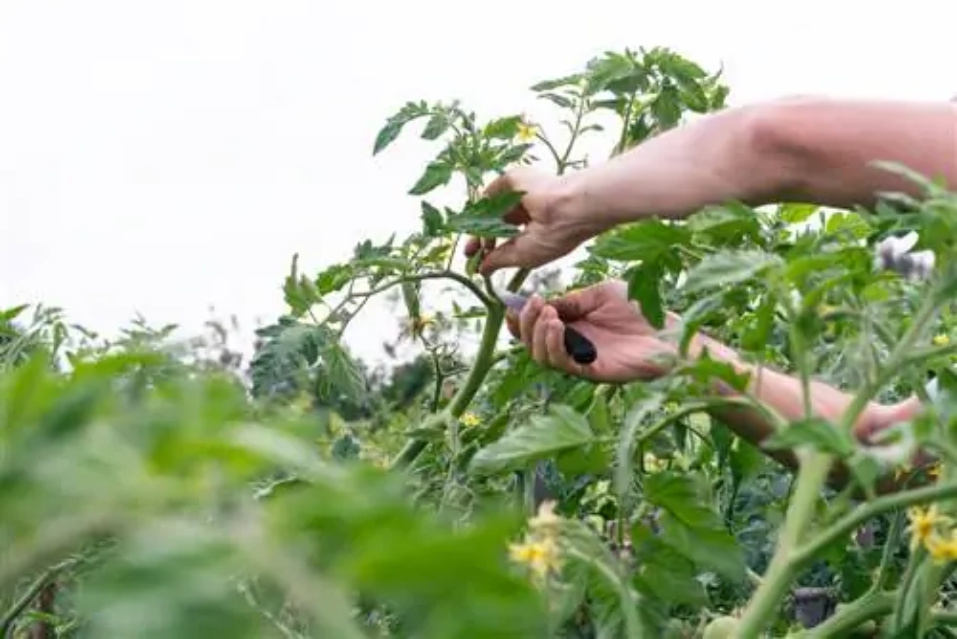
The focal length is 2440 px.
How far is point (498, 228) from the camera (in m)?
1.733
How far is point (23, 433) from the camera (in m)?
0.898
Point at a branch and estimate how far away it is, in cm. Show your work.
Location: (433, 276)
Edge pixels: (353, 293), (498, 305)
Apparent size = sqrt((498 - 353)^2 + (305 - 293)^2) = 145 px
True size ≈ 10.8 cm
Depth = focal length * true size / apparent size = 2440 * 10.8 / 145 = 181.7 cm
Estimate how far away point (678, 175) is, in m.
1.599
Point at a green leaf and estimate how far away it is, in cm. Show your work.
Location: (534, 440)
Edge pixels: (471, 467), (586, 419)
Apparent size = sqrt((586 - 471)^2 + (467 - 419)^2) = 125 px
True size ≈ 7.1 cm
Depth = focal length * true size / apparent size = 2440 * 7.1 / 125 = 138.6 cm
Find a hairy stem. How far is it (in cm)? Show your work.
Location: (471, 379)
Edge pixels: (404, 467), (527, 270)
Apparent size = sqrt((527 - 404)^2 + (467 - 270)^2) = 232 px
True size ≈ 17.9 cm
Depth = focal length * true size / apparent size = 2440 * 17.9 / 232 = 188.3 cm
